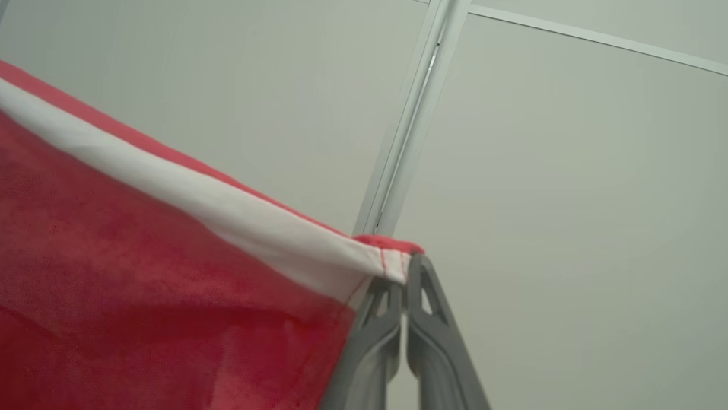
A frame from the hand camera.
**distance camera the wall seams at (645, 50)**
62.3 cm.

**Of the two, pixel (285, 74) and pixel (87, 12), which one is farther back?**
Pixel (87, 12).

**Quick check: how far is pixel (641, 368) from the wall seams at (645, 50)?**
54.2 cm.

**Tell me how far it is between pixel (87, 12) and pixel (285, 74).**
51.2 cm.

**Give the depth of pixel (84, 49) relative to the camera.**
89.2 cm.

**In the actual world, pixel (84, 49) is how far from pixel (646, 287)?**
122.0 cm.

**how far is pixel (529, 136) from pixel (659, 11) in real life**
32.2 cm.

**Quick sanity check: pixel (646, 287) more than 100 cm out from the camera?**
No.

